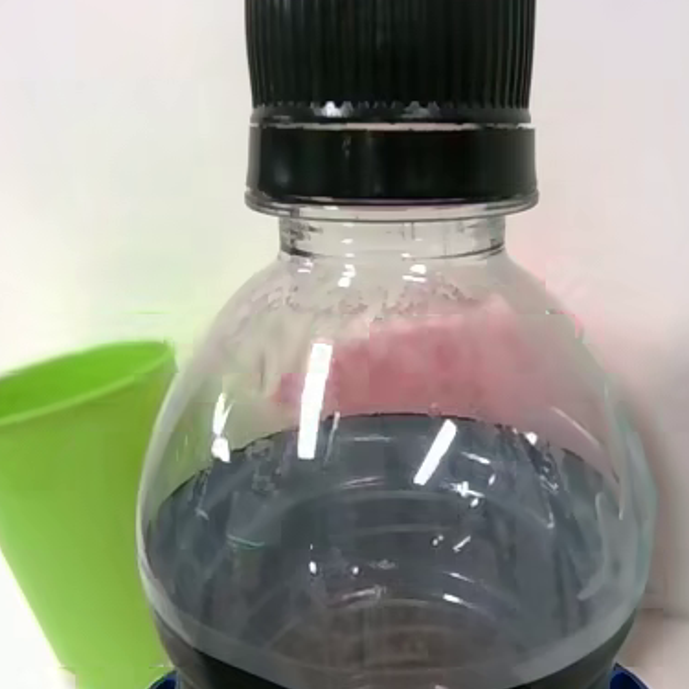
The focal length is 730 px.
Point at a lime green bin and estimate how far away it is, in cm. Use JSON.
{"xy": [59, 465], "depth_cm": 44.0}
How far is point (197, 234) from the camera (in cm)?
52.6
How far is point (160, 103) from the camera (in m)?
0.492
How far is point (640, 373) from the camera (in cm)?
41.9
